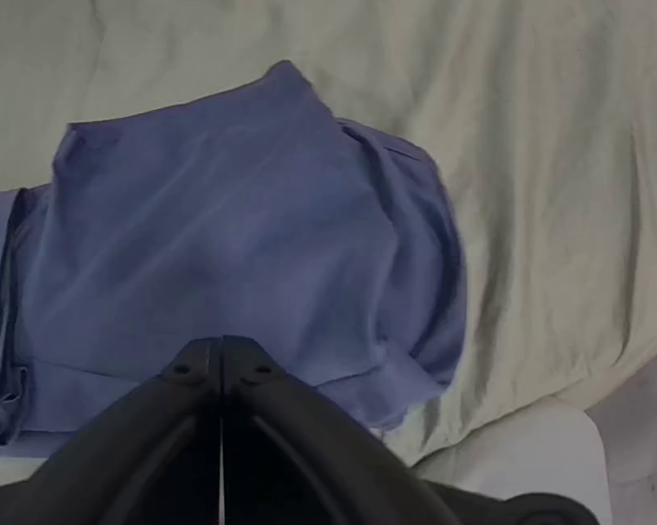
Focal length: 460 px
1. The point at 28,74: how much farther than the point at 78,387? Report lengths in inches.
3.9 inches.
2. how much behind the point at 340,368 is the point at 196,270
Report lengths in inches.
1.3 inches.
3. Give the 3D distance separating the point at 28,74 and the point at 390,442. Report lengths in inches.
14.4 inches.
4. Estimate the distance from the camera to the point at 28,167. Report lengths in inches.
10.1 inches.
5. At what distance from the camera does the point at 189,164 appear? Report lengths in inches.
9.3 inches.
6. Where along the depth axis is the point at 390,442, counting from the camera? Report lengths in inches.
7.6 inches.
